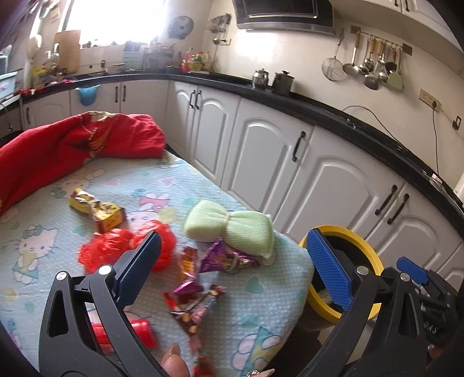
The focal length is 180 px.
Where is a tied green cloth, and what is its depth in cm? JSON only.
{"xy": [247, 230], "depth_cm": 23.6}
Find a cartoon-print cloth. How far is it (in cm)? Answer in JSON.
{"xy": [166, 191], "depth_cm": 32.1}
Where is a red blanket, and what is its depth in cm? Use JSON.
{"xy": [100, 132], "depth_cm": 32.8}
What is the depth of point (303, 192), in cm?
68.9
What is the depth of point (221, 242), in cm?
21.2
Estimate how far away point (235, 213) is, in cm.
26.9
